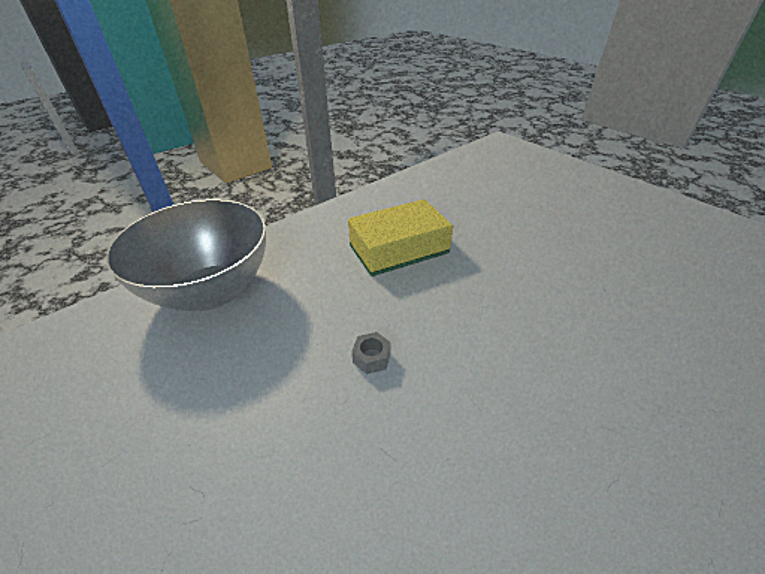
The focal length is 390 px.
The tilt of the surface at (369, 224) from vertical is 90°.
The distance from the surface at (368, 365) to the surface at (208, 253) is 249 millimeters.
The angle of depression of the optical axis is 42°.
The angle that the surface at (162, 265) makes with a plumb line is 38°.
